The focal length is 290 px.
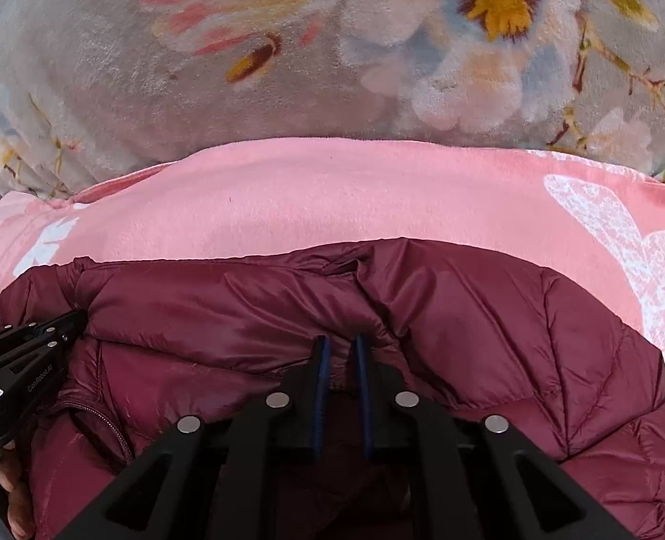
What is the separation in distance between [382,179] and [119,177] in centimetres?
30.6

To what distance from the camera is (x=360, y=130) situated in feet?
0.796

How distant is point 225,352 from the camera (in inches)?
4.47

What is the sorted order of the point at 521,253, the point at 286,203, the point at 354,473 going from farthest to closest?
the point at 286,203 > the point at 521,253 > the point at 354,473

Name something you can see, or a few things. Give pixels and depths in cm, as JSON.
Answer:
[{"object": "jacket", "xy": [486, 321], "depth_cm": 9.6}, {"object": "grey floral plush blanket", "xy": [296, 79], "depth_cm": 19.5}, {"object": "pink blanket", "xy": [344, 198], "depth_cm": 18.0}]

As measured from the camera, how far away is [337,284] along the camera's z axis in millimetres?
119

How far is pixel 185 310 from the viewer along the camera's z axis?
0.399 feet

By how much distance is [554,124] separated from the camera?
197 mm

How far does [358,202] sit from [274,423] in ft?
0.456

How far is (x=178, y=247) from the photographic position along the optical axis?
17.2 cm

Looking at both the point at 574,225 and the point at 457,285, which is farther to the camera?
the point at 574,225

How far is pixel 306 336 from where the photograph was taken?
115mm

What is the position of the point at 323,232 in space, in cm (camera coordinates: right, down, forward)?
(-0.5, -2.1, 16.2)

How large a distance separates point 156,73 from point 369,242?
0.228 m

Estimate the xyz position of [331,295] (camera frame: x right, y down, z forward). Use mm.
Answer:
(-1, 10, 117)

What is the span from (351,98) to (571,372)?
238 millimetres

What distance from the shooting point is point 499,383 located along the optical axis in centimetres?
8.5

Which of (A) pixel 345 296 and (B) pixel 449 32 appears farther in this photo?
(B) pixel 449 32
